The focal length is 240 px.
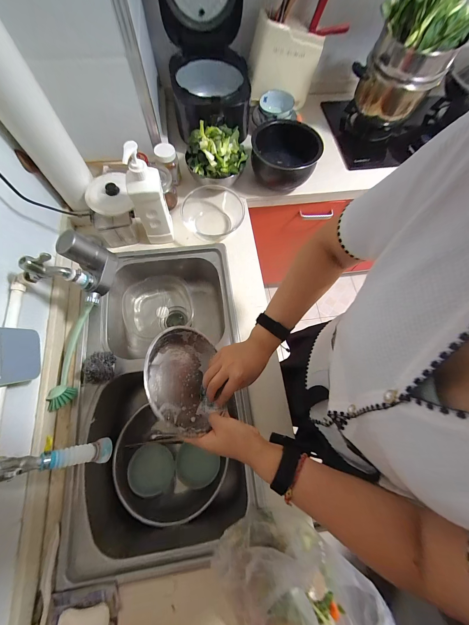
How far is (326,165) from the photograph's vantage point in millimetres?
901

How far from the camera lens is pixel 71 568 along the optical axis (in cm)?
46.0

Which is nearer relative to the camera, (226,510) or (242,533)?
(242,533)

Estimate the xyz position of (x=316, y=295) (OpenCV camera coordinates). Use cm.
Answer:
(15.0, -3.1, 43.3)

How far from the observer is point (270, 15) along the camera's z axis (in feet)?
2.332

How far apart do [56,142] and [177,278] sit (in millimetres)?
460

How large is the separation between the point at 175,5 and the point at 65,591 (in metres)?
1.509

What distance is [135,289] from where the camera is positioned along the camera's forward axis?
82.6 centimetres

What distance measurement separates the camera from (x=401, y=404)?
22.5 centimetres

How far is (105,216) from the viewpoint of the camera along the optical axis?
667 millimetres

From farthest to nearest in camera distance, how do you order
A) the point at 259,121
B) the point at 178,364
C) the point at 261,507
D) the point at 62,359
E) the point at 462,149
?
1. the point at 259,121
2. the point at 62,359
3. the point at 261,507
4. the point at 178,364
5. the point at 462,149

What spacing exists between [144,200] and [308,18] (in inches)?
31.90

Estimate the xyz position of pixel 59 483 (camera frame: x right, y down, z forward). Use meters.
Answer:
(-0.386, 0.378, 0.522)

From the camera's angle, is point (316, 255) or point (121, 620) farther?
point (121, 620)

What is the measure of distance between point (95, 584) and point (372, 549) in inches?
21.27

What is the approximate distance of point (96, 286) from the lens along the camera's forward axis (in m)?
0.559

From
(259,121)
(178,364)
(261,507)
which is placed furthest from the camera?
(259,121)

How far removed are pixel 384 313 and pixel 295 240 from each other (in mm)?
880

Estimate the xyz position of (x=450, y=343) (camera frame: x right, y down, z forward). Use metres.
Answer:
(0.181, 0.026, 0.198)

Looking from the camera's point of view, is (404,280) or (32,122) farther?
(32,122)

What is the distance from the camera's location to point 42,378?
0.552 m

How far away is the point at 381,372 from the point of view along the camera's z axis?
0.249 metres

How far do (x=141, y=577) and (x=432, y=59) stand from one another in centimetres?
153.5
